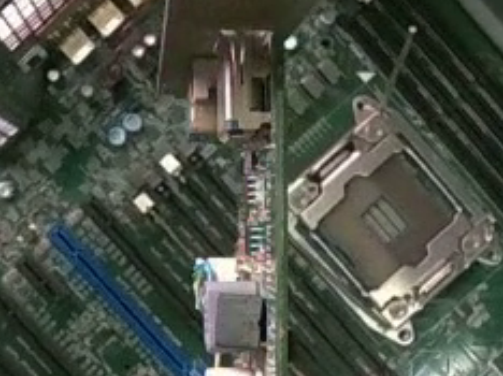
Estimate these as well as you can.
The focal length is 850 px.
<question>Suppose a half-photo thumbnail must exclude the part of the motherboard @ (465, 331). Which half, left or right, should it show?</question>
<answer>Left.</answer>
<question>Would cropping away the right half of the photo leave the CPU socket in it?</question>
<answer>No.</answer>
